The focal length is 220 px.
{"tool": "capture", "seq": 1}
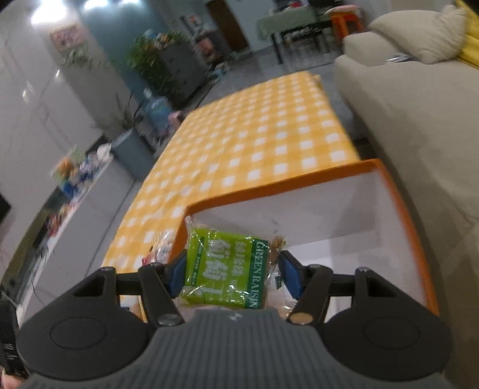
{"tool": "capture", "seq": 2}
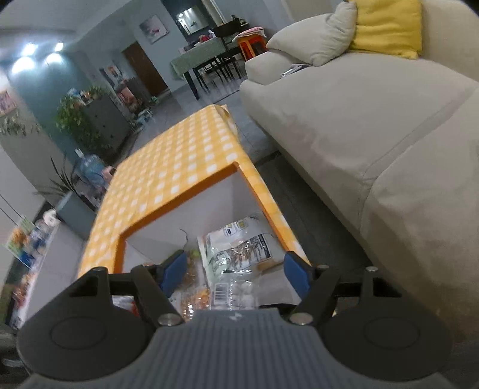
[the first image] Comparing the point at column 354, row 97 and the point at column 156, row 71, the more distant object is the point at column 156, row 71.
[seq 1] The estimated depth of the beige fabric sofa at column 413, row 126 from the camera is 0.4 m.
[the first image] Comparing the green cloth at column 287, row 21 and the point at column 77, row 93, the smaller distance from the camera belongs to the point at column 77, row 93.
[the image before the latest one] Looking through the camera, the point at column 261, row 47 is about 4.0 m away.
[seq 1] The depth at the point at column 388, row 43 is 0.6 m.
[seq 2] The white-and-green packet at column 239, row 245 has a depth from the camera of 0.3 m.
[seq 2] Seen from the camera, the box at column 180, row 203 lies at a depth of 0.3 m.
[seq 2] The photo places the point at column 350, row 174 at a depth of 0.4 m.
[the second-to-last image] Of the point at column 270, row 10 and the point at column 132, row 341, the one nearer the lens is the point at column 132, row 341.
